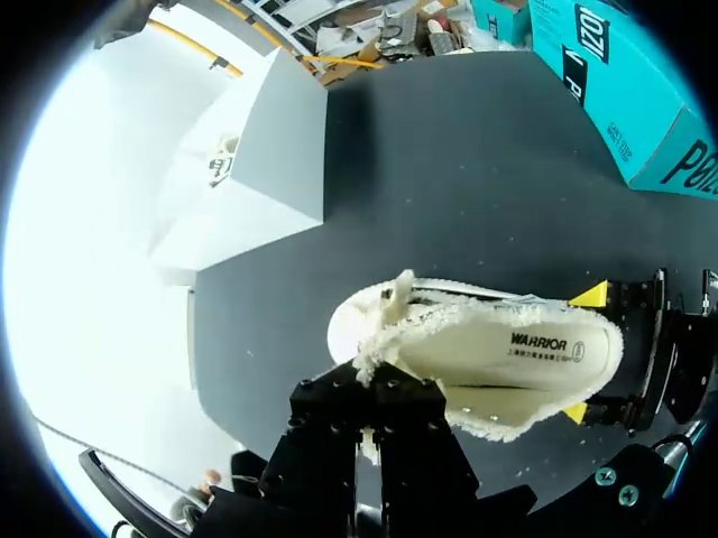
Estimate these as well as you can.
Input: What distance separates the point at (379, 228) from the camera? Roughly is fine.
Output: Roughly 0.26 m.
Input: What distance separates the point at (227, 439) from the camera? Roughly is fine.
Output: Roughly 1.04 m.
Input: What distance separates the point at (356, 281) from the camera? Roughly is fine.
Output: Roughly 0.26 m.
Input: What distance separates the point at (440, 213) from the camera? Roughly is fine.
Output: Roughly 0.23 m.
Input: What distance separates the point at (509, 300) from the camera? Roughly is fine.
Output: Roughly 0.18 m.
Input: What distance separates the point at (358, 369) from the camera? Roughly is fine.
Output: Roughly 0.10 m.
